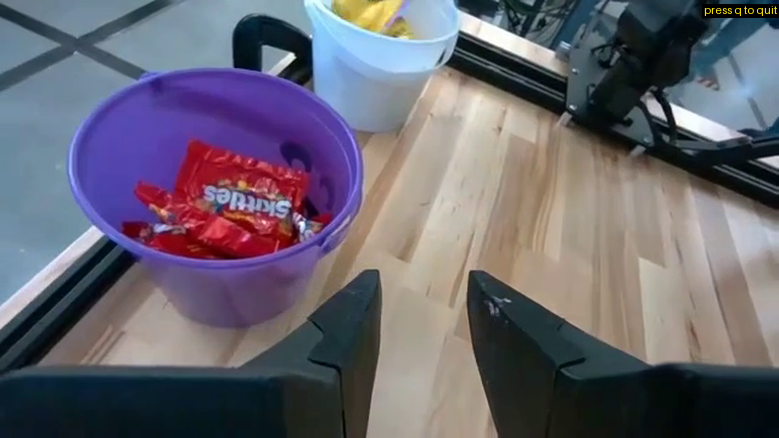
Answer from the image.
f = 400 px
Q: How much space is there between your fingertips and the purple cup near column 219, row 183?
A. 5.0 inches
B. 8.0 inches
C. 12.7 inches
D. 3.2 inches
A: B
